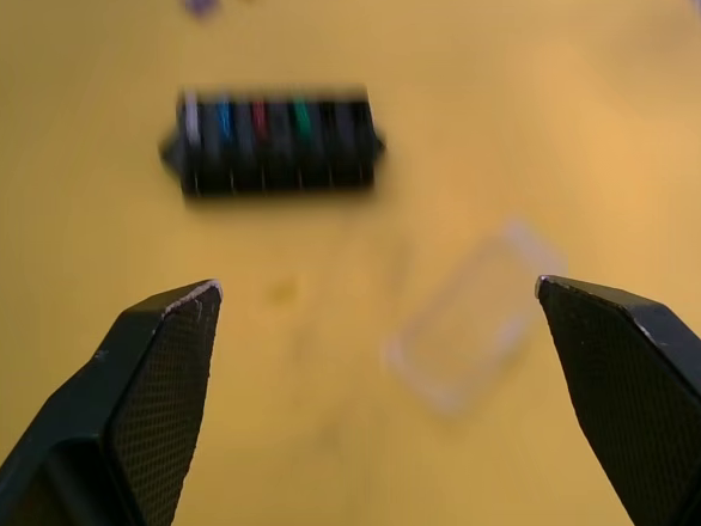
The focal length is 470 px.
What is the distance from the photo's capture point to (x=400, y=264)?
228 millimetres

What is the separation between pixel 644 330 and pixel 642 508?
0.027 metres

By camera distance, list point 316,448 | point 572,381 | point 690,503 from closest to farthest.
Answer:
point 690,503
point 572,381
point 316,448

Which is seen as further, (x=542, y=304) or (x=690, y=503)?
(x=542, y=304)

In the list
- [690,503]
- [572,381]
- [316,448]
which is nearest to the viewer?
[690,503]

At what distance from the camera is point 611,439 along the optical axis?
0.079 meters

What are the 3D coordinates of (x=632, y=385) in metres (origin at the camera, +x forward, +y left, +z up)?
(0.073, -0.043, -0.019)

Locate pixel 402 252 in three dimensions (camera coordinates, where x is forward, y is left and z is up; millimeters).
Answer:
(230, -25, 5)

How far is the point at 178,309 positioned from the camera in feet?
0.259

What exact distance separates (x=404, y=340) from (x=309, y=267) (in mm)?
55

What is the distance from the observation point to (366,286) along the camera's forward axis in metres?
0.221

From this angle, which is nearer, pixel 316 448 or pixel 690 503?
pixel 690 503

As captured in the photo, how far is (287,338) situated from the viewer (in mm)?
204

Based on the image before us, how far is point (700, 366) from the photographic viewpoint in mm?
65

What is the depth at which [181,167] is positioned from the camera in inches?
8.25

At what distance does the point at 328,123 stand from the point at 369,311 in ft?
0.295

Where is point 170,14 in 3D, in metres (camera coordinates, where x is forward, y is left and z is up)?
(0.247, 0.099, 0.136)

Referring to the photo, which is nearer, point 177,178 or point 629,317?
point 629,317

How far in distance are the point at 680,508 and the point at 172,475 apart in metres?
0.073

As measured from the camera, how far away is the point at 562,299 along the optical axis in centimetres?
9.6

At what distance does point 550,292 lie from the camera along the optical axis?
0.332 feet
